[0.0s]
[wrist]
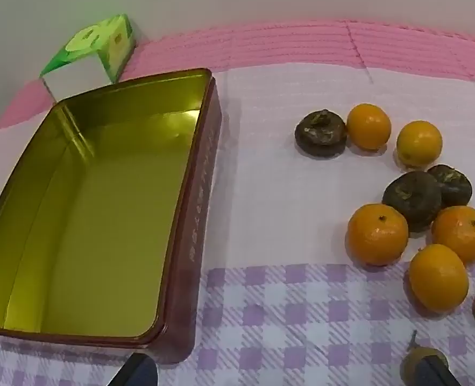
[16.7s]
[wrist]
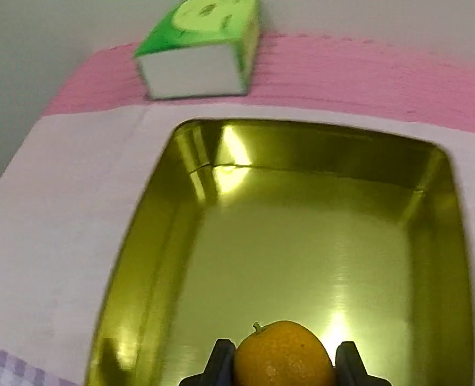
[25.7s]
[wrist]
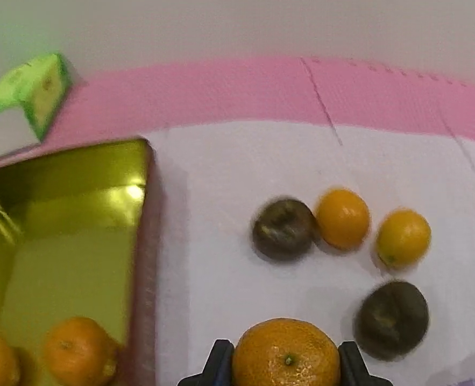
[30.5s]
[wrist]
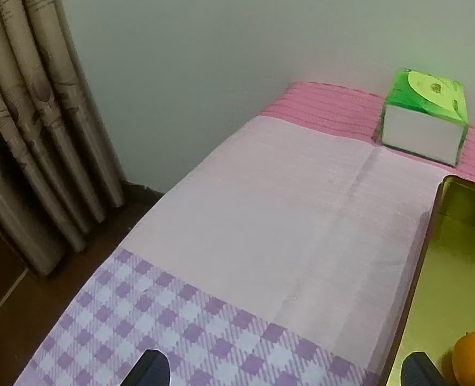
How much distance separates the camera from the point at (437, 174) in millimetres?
~313 mm
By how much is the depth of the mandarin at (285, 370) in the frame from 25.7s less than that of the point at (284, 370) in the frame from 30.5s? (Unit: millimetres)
98 mm
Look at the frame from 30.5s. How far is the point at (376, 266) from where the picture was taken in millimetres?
~237 mm
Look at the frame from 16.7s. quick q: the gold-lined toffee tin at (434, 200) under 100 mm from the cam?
nope
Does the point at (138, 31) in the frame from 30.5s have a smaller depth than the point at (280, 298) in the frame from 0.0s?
nope
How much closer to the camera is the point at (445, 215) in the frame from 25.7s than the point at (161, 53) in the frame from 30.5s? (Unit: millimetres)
416 mm
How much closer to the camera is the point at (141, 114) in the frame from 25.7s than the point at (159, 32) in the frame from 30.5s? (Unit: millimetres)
280 mm
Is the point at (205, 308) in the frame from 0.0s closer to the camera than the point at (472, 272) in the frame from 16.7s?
nope
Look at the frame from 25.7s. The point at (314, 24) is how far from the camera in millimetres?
~370 mm
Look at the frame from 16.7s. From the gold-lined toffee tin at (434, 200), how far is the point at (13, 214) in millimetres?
~349 mm
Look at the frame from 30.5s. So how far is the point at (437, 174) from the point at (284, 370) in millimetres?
~263 mm
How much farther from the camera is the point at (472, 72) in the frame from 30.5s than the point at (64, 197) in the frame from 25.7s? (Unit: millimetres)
89 mm
